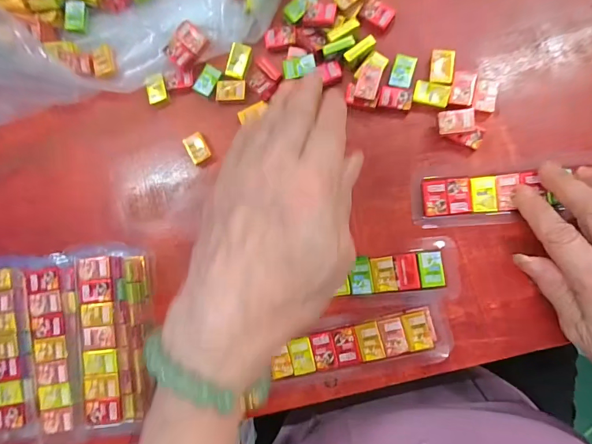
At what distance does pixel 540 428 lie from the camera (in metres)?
0.260

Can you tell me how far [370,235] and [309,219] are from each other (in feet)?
0.435

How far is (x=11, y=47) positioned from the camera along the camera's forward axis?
1.035 ft

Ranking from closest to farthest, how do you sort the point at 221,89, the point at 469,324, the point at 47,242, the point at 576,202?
the point at 576,202, the point at 469,324, the point at 221,89, the point at 47,242

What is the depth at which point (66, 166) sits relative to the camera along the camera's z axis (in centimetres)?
34.4

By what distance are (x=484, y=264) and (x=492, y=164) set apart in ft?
0.250

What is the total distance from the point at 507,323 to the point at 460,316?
0.033 meters

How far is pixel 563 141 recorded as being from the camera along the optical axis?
0.852 ft

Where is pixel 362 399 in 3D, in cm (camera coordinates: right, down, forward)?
(6.4, 16.8, 32.6)

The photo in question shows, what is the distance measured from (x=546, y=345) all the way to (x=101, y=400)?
31.8cm

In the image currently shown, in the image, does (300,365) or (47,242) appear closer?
(300,365)

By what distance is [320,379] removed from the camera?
270mm

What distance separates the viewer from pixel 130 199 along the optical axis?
0.316 m

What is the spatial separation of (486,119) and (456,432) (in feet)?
0.794

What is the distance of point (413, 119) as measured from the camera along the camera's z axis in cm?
28.0

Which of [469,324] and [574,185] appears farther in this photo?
[469,324]

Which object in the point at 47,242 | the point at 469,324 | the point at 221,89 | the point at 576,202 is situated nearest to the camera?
the point at 576,202

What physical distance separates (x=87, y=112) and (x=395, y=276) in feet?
1.028

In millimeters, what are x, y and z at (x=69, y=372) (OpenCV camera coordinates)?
(-167, 111, 258)

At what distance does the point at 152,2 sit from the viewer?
0.311 meters

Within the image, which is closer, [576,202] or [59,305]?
[576,202]

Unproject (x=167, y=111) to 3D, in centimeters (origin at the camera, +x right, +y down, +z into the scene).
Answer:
(-11.2, -9.7, 31.4)

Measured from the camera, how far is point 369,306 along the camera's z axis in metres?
0.269
